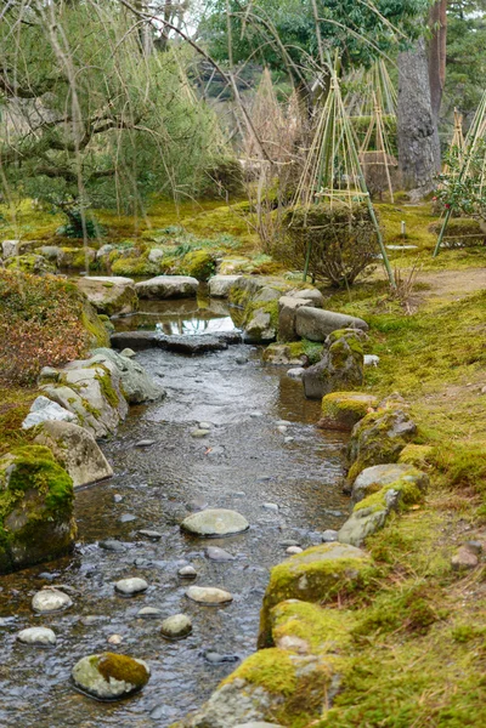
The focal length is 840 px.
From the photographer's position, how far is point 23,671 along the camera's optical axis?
295 centimetres

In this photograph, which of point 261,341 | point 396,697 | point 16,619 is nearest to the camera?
point 396,697

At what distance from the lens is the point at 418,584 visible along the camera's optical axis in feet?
8.85

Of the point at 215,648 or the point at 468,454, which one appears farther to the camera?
the point at 468,454

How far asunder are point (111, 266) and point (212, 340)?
541 centimetres

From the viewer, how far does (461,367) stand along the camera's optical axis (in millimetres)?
6316

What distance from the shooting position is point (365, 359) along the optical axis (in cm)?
700

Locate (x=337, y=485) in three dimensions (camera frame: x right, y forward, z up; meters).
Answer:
(0.52, 4.66, -0.68)

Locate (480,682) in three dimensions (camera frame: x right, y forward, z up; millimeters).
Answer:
(593, 2100, -797)

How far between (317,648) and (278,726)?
0.34 m

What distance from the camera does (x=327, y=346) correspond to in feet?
22.4

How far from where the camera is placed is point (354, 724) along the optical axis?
2.08m

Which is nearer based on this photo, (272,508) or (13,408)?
(272,508)

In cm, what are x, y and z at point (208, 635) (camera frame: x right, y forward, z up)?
(-13, 316, -102)

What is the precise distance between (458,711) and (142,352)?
6.68 meters

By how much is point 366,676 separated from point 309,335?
5754mm

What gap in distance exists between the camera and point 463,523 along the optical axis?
3158mm

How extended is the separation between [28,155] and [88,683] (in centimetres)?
550

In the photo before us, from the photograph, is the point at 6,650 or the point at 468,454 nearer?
the point at 6,650

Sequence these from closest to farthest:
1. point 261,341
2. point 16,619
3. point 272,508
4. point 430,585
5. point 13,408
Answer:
point 430,585
point 16,619
point 272,508
point 13,408
point 261,341

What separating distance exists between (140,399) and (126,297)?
418 cm

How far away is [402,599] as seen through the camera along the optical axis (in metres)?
2.63

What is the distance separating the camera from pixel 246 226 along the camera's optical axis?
14945 millimetres
